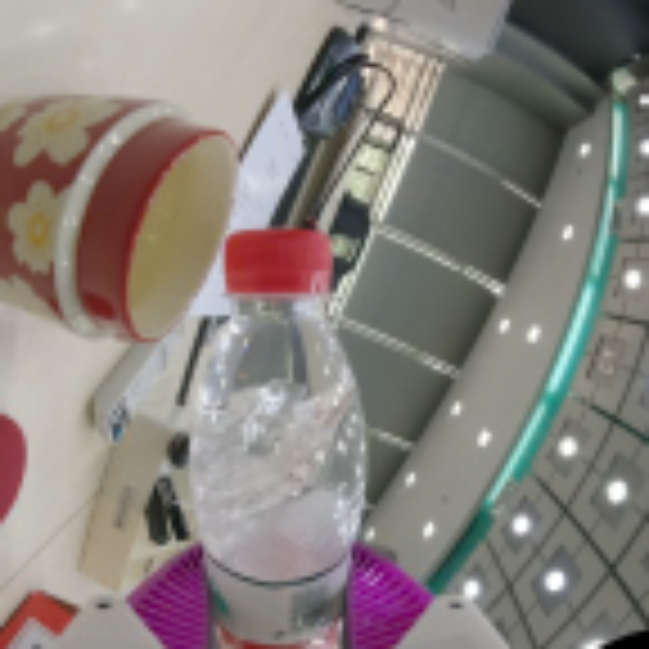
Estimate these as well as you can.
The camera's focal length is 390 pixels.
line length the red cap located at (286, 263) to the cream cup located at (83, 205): 6 cm.
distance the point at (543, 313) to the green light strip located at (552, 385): 92 cm.
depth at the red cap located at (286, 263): 9 cm.
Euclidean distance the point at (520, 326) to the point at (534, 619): 315 cm.
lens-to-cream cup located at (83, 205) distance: 9 cm.
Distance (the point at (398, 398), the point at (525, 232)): 304 cm.
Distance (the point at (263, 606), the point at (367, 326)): 531 cm.
